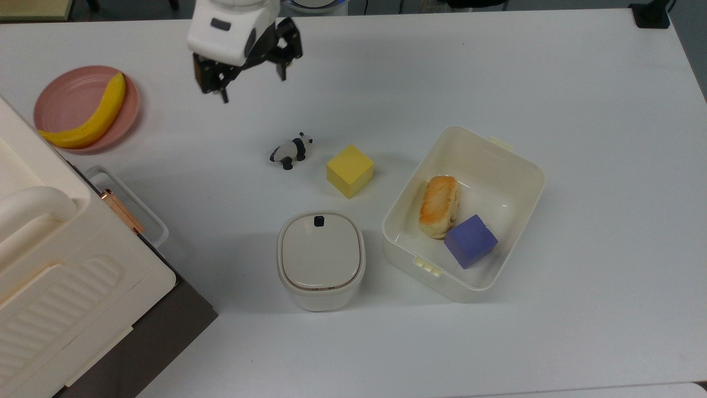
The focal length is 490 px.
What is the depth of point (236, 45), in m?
0.527
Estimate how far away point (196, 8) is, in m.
0.527
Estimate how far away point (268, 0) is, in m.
0.531
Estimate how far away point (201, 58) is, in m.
0.624
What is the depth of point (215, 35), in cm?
52.6
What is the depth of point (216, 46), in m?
0.525
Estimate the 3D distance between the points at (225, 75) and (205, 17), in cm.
14.0
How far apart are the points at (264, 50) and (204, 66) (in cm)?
8.1
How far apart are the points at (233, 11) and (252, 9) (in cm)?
2.0
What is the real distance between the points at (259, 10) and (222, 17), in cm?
4.3
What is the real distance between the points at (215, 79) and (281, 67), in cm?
10.0
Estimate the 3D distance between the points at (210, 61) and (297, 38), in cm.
12.1
